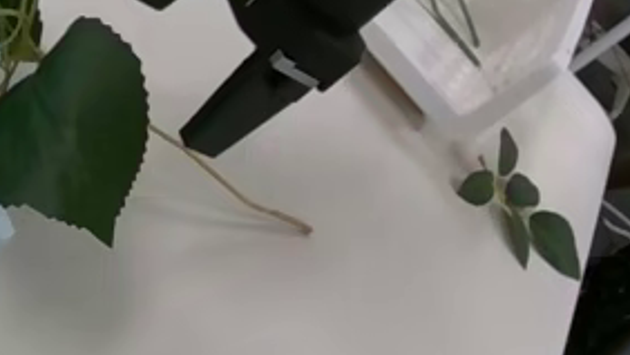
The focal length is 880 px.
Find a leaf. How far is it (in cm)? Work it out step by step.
Pixel: (77, 137)
Opposite edges: (5, 96), (143, 147)
Size in the image = sqrt((143 - 5)**2 + (147 - 96)**2) = 147 px
True size ~ 6.2 cm
Depth = focal length * true size / size in the image = 880 * 6.2 / 147 = 37.1 cm
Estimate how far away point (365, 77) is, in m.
0.713
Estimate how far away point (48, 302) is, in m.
0.396
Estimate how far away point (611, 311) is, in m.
1.090
